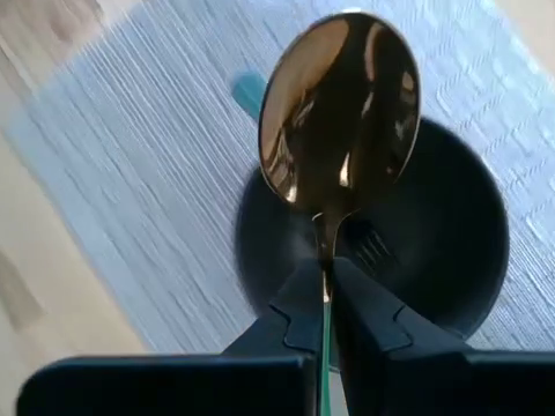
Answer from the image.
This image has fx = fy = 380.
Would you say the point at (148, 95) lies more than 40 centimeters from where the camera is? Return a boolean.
False
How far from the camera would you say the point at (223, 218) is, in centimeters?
29.3
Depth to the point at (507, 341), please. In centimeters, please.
26.5
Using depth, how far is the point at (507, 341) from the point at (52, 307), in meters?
0.357
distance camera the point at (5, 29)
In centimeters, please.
32.2
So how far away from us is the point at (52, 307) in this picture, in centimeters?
31.6
